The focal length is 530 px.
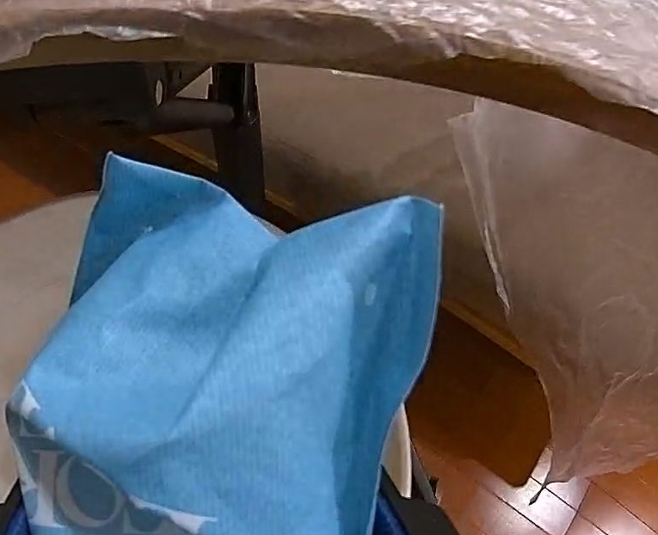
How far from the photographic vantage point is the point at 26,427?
0.251ft

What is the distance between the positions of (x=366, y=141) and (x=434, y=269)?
0.695 metres

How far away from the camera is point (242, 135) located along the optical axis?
24.38 inches

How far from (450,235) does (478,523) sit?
0.514 m

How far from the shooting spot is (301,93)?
79.7 centimetres

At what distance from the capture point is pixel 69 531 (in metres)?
0.074

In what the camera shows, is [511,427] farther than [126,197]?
Yes

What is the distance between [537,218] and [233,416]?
0.546m

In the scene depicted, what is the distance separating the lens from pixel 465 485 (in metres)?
0.862

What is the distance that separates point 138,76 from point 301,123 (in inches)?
23.35

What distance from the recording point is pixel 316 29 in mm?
95

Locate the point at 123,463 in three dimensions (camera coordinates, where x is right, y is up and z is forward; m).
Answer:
(-0.031, -0.030, 0.073)

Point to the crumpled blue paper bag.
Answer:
(222, 423)

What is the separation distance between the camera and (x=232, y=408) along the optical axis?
0.078m

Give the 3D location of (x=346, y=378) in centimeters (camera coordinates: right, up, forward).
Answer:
(0.3, -1.8, 8.4)

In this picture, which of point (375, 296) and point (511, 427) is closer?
point (375, 296)

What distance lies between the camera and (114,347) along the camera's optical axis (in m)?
0.085

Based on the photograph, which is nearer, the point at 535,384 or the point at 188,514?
the point at 188,514
